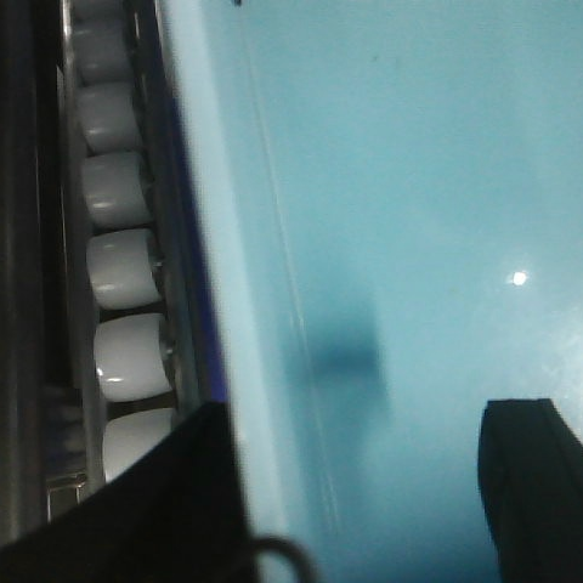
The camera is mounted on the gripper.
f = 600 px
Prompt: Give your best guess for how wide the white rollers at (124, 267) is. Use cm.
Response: 2.6cm

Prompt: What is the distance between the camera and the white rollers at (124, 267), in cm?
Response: 24.8cm

